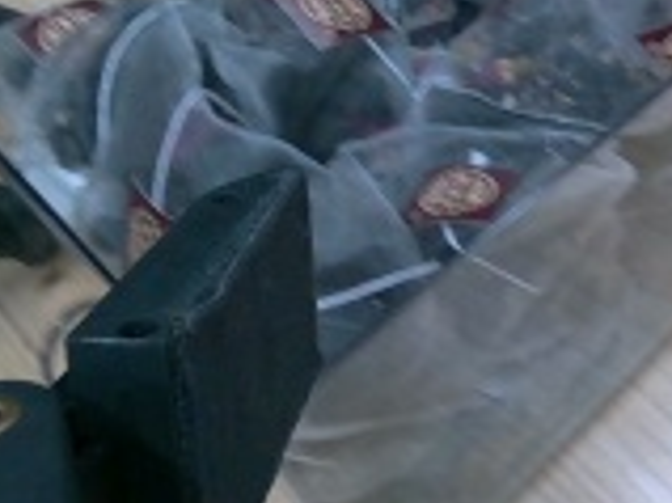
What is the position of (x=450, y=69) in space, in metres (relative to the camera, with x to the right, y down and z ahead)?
(0.024, -0.038, 0.191)

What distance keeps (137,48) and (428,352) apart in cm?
9.2

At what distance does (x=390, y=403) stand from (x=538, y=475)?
0.260 feet

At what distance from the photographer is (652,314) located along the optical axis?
0.722 feet

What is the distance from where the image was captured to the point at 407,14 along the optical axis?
214 millimetres

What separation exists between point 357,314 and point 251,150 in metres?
0.043

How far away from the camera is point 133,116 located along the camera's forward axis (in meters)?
0.203

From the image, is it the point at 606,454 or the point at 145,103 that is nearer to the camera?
the point at 145,103

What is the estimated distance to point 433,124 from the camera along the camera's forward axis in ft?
0.634

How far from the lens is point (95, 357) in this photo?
71 millimetres

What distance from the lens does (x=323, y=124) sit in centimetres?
19.6

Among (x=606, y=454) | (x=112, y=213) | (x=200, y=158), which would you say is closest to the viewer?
(x=200, y=158)

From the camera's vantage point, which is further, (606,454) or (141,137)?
(606,454)

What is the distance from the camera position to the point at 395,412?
16.6 cm

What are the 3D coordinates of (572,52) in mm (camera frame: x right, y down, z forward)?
(47, -40, 178)

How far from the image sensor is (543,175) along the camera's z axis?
6.24 inches

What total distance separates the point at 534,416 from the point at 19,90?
0.449ft

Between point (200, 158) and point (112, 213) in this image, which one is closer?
point (200, 158)

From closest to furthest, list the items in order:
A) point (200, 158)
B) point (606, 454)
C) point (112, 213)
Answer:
point (200, 158) → point (112, 213) → point (606, 454)

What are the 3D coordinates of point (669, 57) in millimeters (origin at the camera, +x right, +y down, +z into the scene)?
(70, -41, 184)

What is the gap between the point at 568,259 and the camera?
0.177 metres

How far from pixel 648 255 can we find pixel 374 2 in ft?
0.281

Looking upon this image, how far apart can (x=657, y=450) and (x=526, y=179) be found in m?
0.090
